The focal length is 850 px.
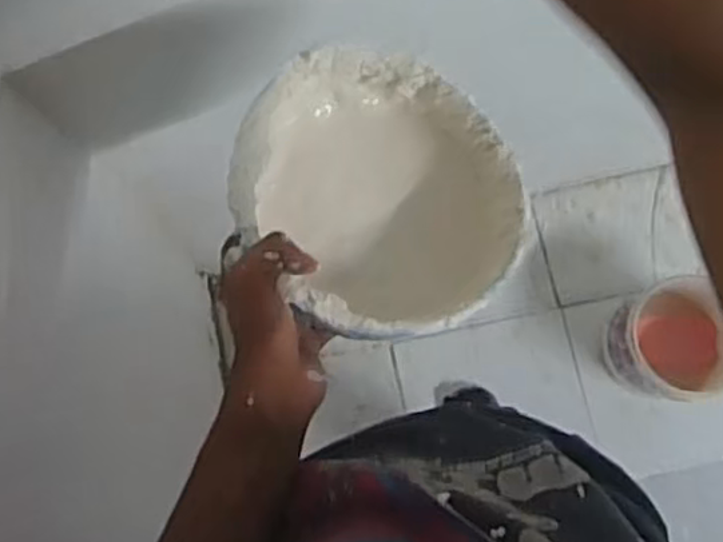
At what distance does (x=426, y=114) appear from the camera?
0.587m

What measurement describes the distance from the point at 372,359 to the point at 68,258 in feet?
2.456

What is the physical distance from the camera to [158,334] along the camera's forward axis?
2.129 ft

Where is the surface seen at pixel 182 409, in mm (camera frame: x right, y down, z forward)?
(-137, 105, 653)

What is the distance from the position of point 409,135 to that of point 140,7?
213 millimetres

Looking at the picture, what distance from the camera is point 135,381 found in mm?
639

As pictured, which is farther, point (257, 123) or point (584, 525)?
point (257, 123)

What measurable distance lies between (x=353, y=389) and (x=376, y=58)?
3.023ft

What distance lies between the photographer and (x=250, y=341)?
482mm

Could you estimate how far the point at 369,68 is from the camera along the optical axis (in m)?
0.564

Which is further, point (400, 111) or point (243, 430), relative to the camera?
point (400, 111)

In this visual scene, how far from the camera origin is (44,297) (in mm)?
652

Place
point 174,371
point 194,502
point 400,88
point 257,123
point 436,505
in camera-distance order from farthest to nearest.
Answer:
point 174,371
point 400,88
point 257,123
point 194,502
point 436,505

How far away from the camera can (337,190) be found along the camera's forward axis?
580 millimetres

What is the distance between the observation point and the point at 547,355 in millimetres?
1359

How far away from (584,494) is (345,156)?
0.881ft

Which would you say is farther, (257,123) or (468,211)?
(468,211)

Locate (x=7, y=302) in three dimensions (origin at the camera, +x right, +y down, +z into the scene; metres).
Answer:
(-0.244, 0.021, 0.588)

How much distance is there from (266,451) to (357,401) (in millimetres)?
949

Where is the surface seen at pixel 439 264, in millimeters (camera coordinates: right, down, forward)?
(53, -4, 588)

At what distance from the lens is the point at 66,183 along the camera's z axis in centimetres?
78.6

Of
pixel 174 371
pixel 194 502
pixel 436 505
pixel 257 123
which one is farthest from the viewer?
pixel 174 371

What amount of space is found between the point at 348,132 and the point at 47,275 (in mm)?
272
